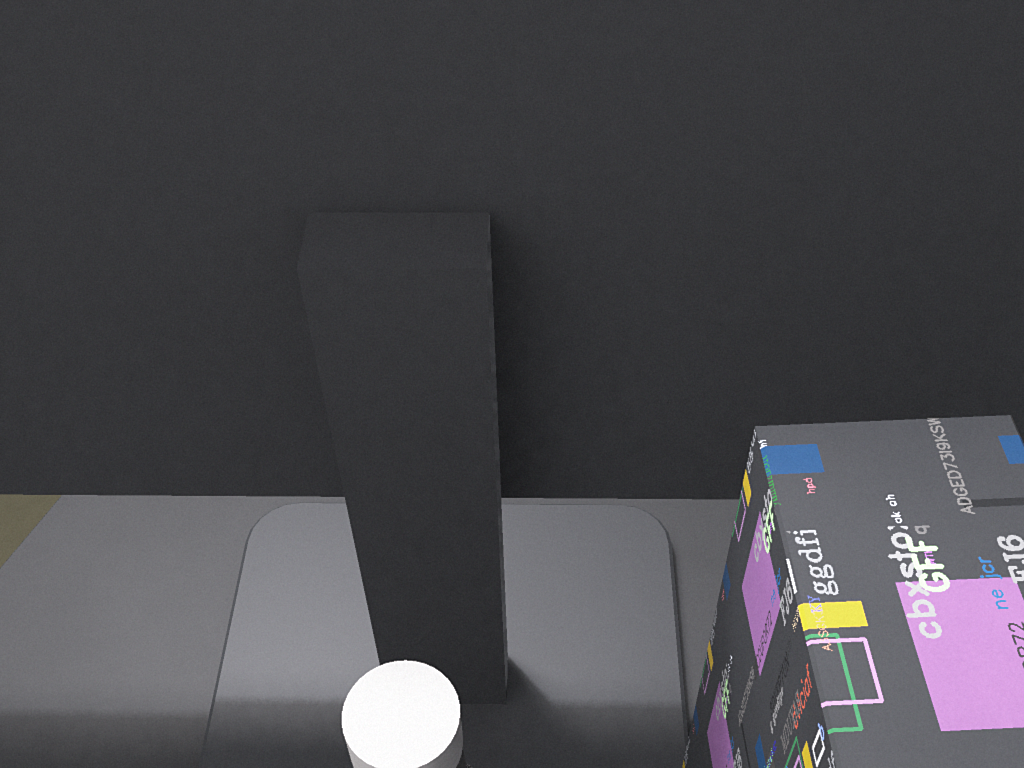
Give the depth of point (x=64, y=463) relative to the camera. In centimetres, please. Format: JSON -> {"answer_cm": 45.0}
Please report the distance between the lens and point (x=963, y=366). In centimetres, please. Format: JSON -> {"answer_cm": 39.9}
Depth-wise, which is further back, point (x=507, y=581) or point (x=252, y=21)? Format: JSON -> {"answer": "point (x=507, y=581)"}
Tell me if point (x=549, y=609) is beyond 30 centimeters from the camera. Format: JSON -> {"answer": true}
